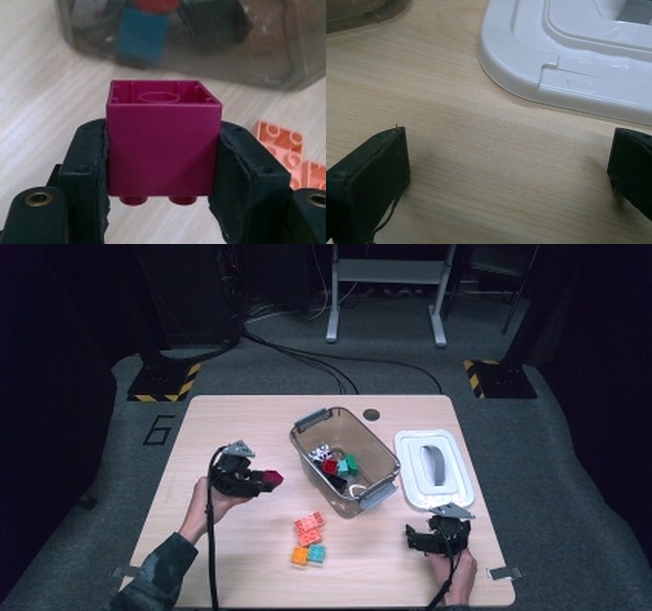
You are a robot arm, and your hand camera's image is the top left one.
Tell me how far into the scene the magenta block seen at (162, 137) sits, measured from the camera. 3.7 inches
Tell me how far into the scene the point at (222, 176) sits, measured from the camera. 3.6 inches
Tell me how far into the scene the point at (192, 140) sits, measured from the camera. 3.7 inches
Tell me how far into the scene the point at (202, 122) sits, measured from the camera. 3.7 inches
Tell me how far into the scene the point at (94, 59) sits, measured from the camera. 9.4 inches
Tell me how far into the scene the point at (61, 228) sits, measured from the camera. 2.4 inches
